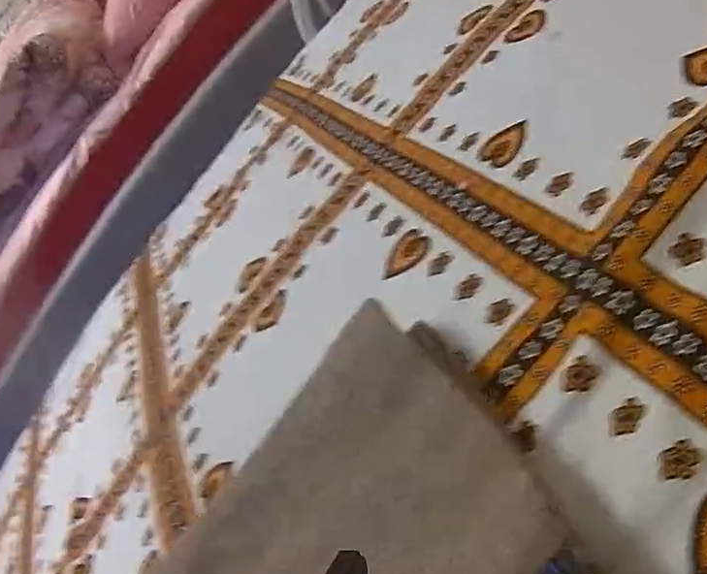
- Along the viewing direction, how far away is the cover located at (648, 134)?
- Close to 24.0 centimetres.
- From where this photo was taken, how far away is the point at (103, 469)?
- Approximately 46.0 centimetres.
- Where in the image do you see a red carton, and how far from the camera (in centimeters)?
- No red carton in view, so I can't say.
